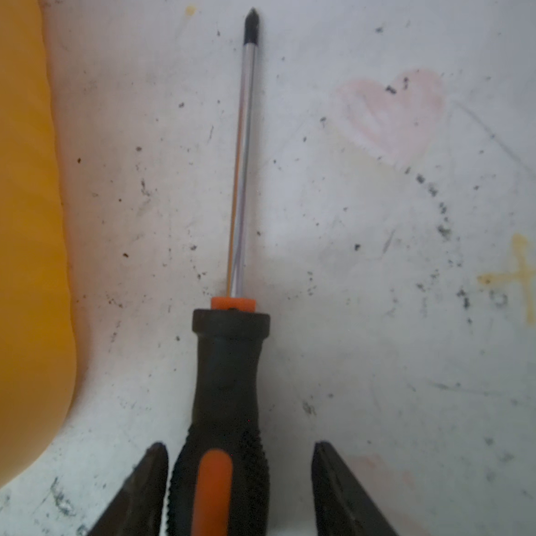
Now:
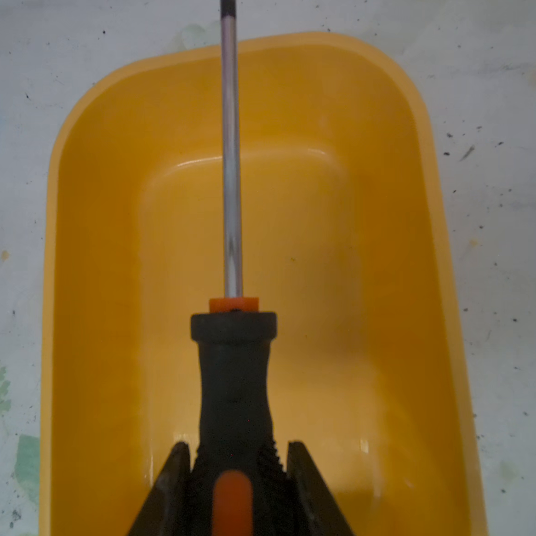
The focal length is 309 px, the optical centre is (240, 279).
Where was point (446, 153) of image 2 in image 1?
out of view
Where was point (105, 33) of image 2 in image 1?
out of view
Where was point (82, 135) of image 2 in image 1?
out of view
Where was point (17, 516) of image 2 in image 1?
out of view
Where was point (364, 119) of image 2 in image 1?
out of view
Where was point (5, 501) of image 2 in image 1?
out of view
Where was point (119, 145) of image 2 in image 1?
out of view
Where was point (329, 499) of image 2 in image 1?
on the gripper
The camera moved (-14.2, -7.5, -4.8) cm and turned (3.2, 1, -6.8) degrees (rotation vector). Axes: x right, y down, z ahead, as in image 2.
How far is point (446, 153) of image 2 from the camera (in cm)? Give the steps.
Match in image 1: out of view, so can't triangulate
Depth by eye: about 18.1 cm
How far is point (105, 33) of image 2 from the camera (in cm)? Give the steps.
Match in image 1: out of view, so can't triangulate
Depth by eye: about 22.3 cm
